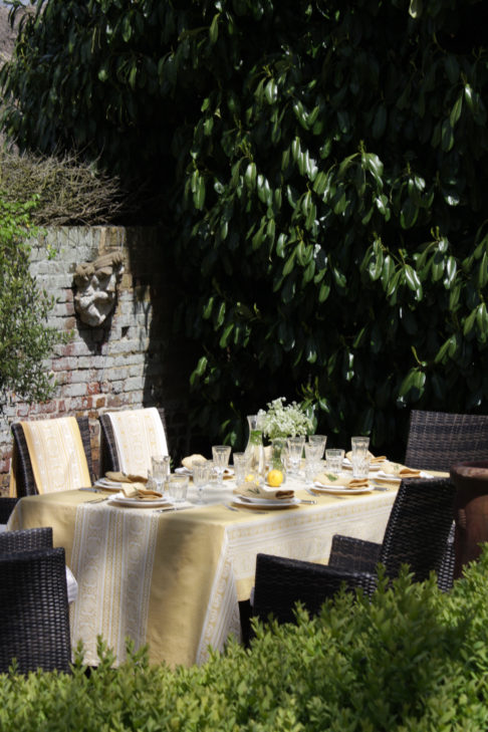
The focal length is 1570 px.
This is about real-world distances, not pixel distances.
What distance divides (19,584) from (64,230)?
19.6 feet

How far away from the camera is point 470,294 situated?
889 cm

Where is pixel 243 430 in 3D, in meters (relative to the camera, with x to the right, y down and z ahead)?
(0.00, 0.44, 10.79)

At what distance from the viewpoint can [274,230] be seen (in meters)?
9.80

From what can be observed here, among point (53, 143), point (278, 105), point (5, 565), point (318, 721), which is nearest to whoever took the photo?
point (318, 721)

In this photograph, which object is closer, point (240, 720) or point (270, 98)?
point (240, 720)

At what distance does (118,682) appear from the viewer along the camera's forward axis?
2627mm

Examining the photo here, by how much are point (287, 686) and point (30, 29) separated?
980 cm

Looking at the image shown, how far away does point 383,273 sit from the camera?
9196mm

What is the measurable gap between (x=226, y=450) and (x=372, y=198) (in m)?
2.90

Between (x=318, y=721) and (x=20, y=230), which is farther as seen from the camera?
(x=20, y=230)

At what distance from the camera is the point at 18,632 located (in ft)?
15.1

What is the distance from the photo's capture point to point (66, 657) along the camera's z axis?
4.67 meters

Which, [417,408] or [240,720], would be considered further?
[417,408]

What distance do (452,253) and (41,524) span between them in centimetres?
383

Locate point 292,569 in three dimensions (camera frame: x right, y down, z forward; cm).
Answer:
(16, 65, 504)

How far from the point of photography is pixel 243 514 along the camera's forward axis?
575 centimetres

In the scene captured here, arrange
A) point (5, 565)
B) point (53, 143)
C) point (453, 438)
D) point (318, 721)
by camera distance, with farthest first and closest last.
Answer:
1. point (53, 143)
2. point (453, 438)
3. point (5, 565)
4. point (318, 721)

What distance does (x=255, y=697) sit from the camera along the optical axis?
8.54 ft

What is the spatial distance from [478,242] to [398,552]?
4.08 meters

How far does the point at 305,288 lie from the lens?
9.86 m

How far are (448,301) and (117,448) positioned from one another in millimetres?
2284

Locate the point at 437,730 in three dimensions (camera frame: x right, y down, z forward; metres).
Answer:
(0.30, 0.56, 2.43)
